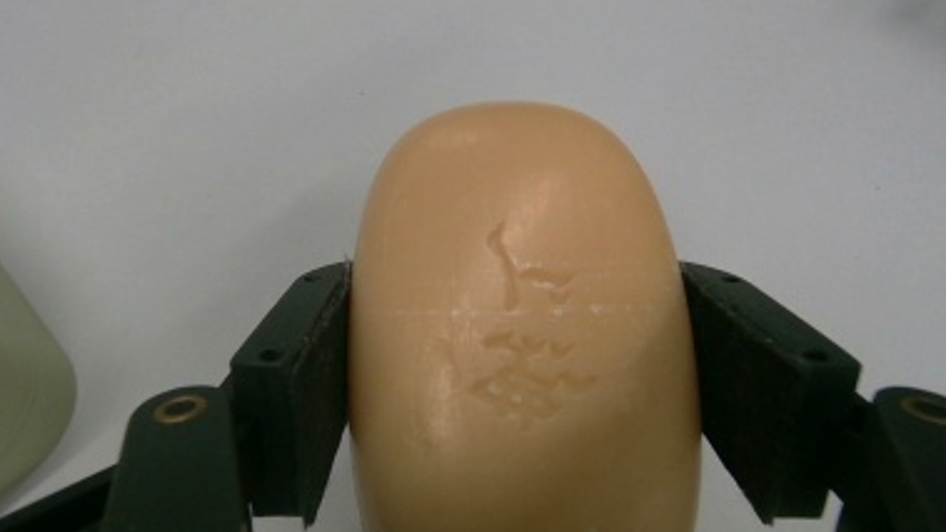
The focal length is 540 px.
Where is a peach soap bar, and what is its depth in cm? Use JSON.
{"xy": [525, 403], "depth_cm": 7.4}
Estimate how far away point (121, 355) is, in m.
0.146
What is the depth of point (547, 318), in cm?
7.8
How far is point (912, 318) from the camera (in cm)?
15.8
